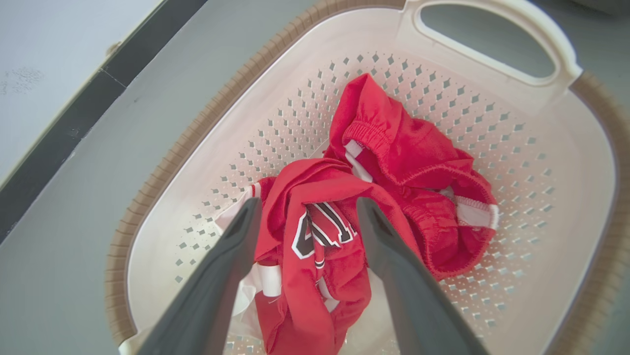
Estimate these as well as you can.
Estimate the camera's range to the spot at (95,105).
14.2 inches
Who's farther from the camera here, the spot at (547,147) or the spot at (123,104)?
the spot at (123,104)
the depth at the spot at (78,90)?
13.1 inches
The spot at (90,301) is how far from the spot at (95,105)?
11.0 inches
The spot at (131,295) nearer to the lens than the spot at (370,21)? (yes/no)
yes
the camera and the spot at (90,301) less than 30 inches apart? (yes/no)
yes
